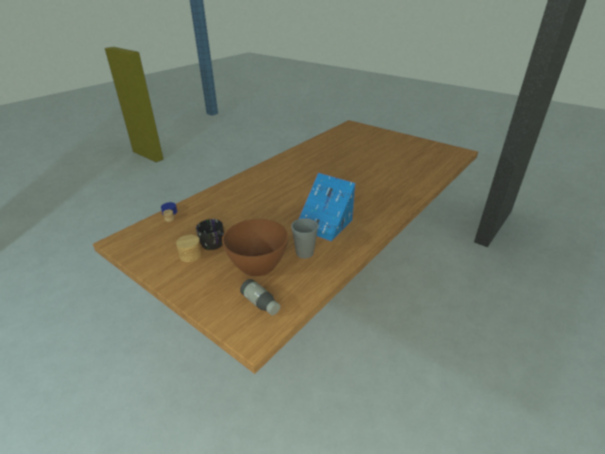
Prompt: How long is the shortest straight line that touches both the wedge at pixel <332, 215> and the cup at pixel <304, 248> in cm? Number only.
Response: 6

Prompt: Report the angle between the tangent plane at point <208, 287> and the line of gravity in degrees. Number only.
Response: 90

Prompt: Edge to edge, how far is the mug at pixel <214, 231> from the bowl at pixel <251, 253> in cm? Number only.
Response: 3

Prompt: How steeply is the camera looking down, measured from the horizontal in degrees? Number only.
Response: 34

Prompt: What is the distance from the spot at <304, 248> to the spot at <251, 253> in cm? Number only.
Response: 15

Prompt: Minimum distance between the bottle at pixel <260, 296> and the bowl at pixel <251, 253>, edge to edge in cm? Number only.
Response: 3

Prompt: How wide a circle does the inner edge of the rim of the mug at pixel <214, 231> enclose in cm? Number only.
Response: 7

